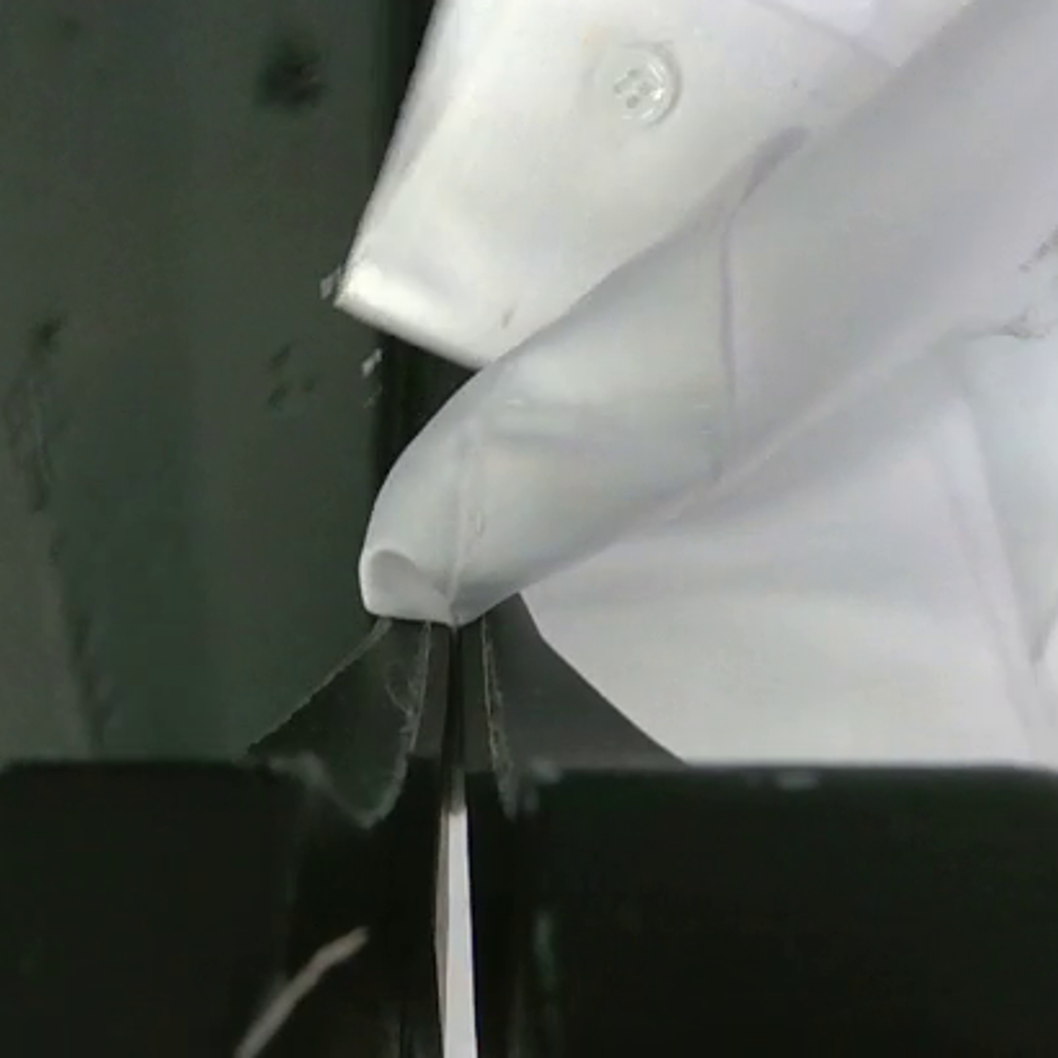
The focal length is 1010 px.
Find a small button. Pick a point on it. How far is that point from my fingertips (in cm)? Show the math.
Where the fingertips would meet: pixel (459, 582), depth: about 14.9 cm
Small button: pixel (636, 78), depth: about 14.5 cm
Ahead = object depth - fingertip depth = 14.5 - 14.9 = -0.4 cm
Right of the fingertips: about 2.6 cm
Down from the fingertips: about -7.3 cm
Total distance = sqrt(ahead^2 + right^2 + down^2) = sqrt((-0.4)^2 + 2.6^2 + (-7.3)^2) = 7.8 cm
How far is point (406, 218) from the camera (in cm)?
15.6
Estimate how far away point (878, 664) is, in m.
0.19
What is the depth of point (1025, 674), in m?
0.18
